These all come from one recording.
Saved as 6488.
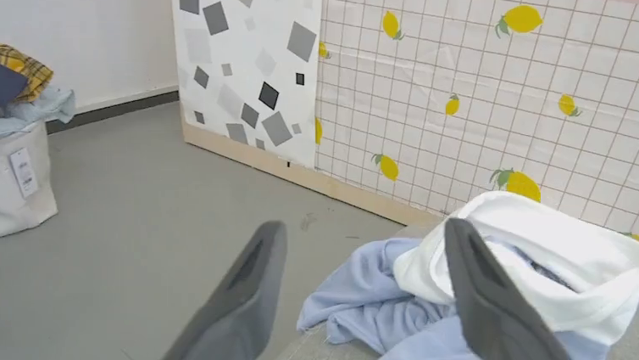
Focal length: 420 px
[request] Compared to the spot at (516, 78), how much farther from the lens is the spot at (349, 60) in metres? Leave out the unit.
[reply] 0.202
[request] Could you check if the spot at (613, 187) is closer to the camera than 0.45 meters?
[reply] no
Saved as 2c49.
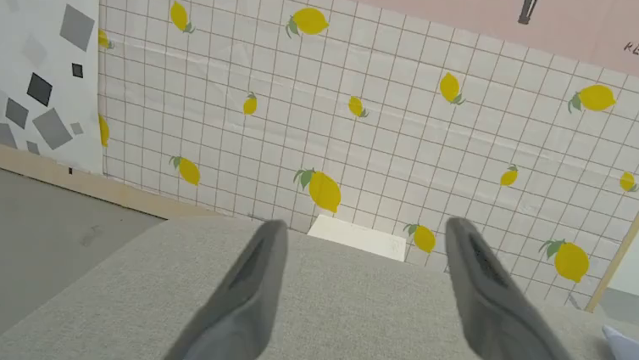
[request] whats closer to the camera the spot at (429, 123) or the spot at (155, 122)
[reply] spot at (429, 123)
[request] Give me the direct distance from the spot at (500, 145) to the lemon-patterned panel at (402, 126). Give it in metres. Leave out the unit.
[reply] 0.213
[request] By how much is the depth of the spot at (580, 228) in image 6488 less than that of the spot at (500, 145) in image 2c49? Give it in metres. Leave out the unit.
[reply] 0.570
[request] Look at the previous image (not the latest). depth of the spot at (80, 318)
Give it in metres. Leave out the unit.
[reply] 0.838
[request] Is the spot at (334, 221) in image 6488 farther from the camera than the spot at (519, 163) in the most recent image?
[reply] yes
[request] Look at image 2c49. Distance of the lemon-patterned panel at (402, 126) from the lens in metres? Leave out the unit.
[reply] 0.901
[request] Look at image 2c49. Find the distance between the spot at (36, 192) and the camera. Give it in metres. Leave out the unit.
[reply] 1.157
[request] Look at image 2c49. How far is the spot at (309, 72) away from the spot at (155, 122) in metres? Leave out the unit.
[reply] 0.408
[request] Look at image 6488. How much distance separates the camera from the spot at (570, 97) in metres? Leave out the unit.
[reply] 0.813
